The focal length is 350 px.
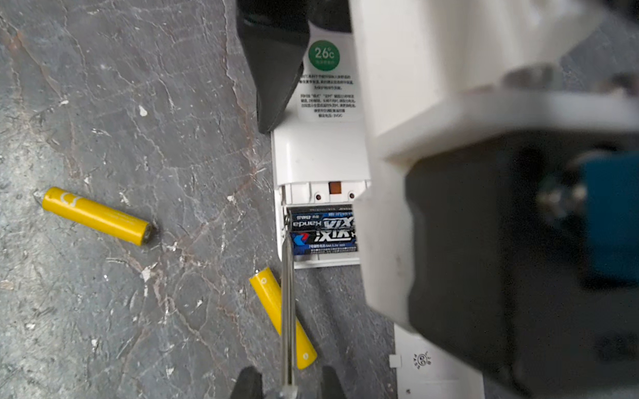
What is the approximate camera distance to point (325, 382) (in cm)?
8.4

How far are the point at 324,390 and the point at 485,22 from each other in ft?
0.25

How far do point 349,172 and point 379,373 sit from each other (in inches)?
3.50

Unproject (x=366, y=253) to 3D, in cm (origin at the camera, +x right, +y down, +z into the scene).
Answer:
(1.0, 1.2, 8.2)

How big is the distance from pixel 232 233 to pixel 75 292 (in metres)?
0.07

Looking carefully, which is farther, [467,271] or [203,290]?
[203,290]

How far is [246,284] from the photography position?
0.515 ft

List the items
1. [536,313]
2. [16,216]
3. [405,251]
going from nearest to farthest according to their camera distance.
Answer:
[536,313] < [405,251] < [16,216]

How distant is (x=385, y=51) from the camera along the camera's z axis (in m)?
0.07

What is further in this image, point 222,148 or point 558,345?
point 222,148

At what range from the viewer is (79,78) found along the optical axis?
0.15 m

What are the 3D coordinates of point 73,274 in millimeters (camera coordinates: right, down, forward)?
(-105, 30, 139)

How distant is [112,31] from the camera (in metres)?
0.16

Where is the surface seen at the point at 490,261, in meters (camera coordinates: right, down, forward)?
(0.022, 0.008, 0.048)

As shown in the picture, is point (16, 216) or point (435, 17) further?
point (16, 216)

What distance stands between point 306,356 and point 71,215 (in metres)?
0.11

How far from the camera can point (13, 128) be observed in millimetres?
143

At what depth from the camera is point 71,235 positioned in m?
0.14

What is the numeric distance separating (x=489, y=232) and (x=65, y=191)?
159 millimetres

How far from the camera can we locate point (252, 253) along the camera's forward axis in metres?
0.16

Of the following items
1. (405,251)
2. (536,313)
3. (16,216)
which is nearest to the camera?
(536,313)

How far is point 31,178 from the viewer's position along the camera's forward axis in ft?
0.47

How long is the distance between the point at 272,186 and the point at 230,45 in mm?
74
